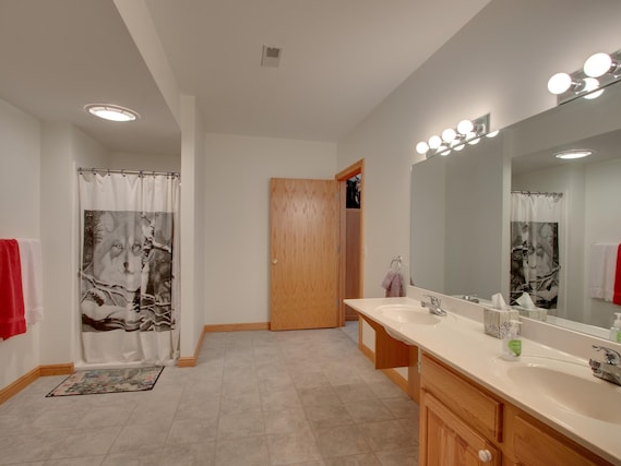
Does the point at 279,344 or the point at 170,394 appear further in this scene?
the point at 279,344

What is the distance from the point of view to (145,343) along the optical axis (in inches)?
126

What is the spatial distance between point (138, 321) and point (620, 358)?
11.3 ft

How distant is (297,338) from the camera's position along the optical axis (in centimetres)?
404

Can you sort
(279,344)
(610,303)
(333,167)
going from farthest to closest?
(333,167), (279,344), (610,303)

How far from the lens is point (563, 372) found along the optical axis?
1.13 meters

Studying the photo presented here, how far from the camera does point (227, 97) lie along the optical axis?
3.17 meters

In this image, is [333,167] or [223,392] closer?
[223,392]

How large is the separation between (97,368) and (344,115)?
11.5ft

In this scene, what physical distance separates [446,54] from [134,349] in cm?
365

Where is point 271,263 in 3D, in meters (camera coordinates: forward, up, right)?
(4.39, -0.41, -0.52)

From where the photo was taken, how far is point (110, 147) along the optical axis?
3823mm

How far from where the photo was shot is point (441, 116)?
2.24 metres

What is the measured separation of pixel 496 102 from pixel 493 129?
0.15 meters

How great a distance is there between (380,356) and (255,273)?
241 centimetres

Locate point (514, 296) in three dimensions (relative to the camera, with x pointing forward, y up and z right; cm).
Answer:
(164, -33, 105)

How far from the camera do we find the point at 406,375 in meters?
2.68

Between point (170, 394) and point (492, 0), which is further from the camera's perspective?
point (170, 394)

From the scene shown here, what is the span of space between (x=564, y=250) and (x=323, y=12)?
1823mm

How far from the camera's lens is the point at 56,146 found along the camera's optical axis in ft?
9.63

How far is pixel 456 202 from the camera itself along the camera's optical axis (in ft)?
7.09

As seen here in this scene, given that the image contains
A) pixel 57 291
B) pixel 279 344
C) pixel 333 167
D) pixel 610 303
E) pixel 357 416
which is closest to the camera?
pixel 610 303

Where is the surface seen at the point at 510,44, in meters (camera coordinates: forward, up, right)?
(1.67, 0.99, 1.05)
